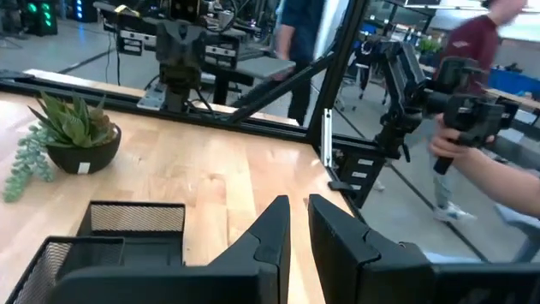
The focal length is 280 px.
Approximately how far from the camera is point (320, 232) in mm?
87

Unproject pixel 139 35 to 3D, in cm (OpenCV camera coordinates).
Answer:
(-19.5, -17.4, 41.4)

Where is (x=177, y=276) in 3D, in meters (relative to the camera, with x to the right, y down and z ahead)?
(-0.012, 0.016, 0.035)

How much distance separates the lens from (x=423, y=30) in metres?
4.94

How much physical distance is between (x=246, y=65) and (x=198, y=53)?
733 mm

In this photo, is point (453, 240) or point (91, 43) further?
point (91, 43)

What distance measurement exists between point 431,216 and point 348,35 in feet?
6.88

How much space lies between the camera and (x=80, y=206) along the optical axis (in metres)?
0.36

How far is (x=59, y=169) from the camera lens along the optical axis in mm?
412

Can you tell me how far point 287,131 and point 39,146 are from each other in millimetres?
519

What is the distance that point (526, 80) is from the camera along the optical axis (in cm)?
274.2

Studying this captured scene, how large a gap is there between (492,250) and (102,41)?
18.058 ft

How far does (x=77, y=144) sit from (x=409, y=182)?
2828 millimetres

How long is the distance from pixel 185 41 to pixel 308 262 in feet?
1.18

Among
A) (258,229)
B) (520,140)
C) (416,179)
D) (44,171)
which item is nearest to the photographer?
(258,229)

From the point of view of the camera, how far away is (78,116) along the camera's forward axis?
1.218 feet

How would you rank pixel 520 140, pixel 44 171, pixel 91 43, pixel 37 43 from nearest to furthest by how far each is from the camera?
pixel 44 171 → pixel 520 140 → pixel 37 43 → pixel 91 43

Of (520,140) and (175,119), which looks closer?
(175,119)

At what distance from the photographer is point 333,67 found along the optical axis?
0.66 meters

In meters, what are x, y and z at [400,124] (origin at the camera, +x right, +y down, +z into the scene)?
(0.355, -0.074, 0.749)

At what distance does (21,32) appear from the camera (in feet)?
12.18

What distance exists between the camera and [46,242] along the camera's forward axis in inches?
7.61

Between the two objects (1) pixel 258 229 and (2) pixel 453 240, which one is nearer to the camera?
(1) pixel 258 229
